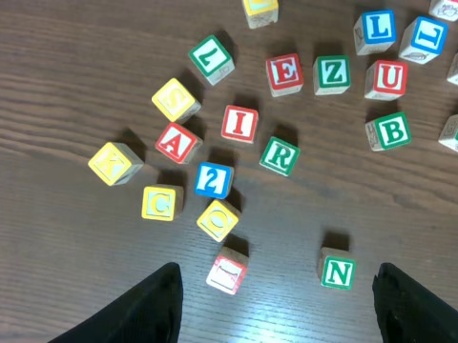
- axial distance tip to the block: 0.20 metres
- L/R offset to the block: left by 0.09 metres
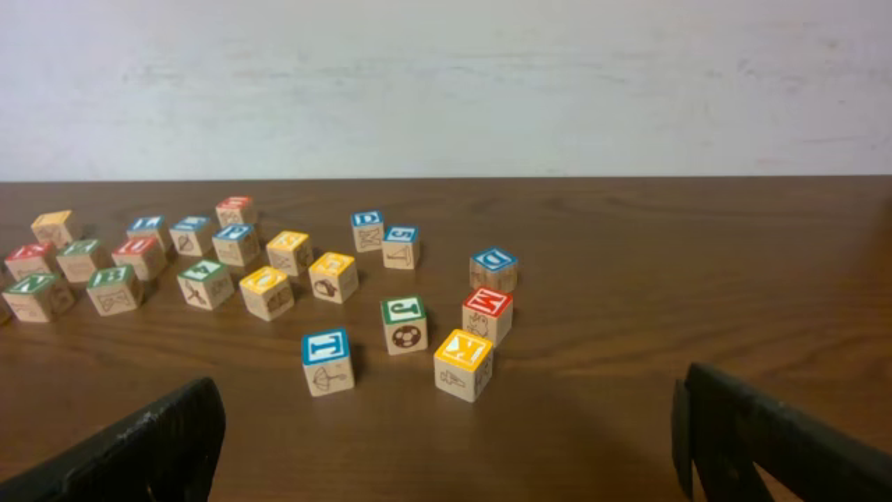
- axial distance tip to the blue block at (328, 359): 0.17 metres
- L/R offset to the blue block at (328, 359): left by 0.08 metres
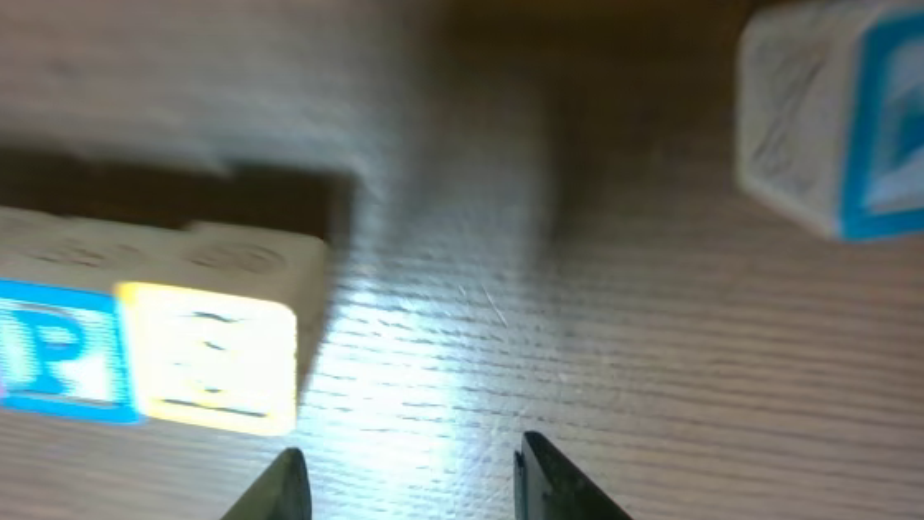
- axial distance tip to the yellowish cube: 0.01 metres
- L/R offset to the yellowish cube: left by 0.03 metres
